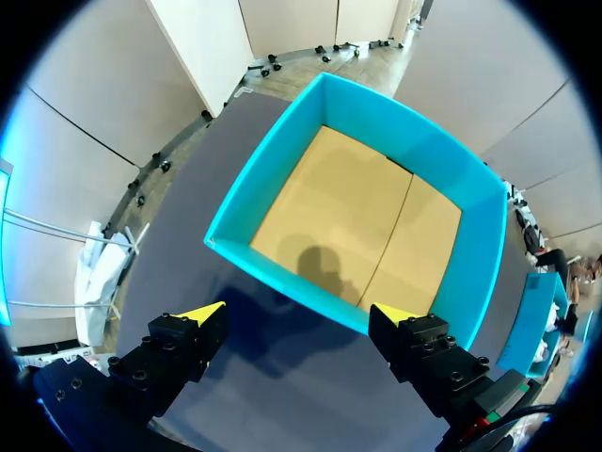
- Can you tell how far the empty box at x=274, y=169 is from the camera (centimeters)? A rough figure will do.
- 28 centimeters
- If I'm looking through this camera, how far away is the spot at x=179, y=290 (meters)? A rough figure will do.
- 0.33 meters
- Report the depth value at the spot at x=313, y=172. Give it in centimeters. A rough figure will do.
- 35 centimeters
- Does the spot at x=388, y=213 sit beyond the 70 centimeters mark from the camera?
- no
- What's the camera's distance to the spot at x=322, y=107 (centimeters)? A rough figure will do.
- 30 centimeters
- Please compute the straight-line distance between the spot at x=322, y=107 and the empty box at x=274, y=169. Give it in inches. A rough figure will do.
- 6 inches
